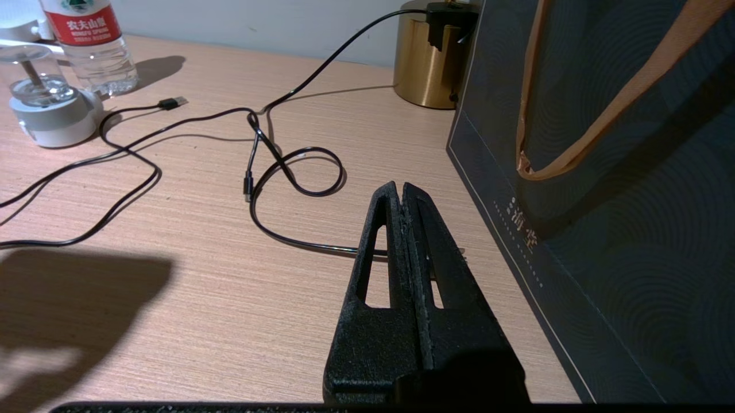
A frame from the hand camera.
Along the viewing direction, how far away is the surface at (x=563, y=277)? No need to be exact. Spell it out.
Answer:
Twenty-four centimetres
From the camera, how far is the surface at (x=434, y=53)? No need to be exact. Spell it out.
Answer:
Forty-five centimetres
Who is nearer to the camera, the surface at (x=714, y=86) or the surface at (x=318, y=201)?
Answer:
The surface at (x=714, y=86)
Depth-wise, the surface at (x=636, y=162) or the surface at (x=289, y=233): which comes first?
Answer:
The surface at (x=636, y=162)
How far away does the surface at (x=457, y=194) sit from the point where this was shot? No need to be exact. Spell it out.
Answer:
Thirty-seven centimetres
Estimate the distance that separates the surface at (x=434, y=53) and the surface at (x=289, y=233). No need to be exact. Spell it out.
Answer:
Twenty-eight centimetres
